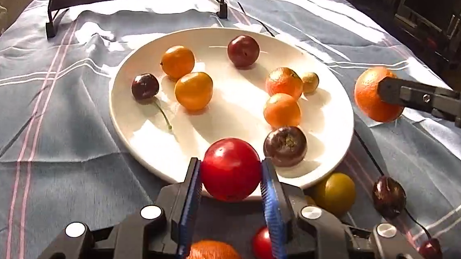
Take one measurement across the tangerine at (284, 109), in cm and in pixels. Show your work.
True size ~ 3.6 cm
Opposite edges: (263, 111), (299, 108)
Apparent size = sqrt((299 - 263)**2 + (111 - 108)**2) = 36 px
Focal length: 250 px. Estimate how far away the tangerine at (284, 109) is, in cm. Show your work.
Distance = focal length * true size / apparent size = 250 * 3.6 / 36 = 25.0 cm
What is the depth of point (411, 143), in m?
0.26
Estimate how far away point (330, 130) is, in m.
0.25
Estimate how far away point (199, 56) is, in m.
0.33
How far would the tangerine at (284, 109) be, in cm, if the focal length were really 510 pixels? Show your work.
Distance = focal length * true size / apparent size = 510 * 3.6 / 36 = 51.0 cm
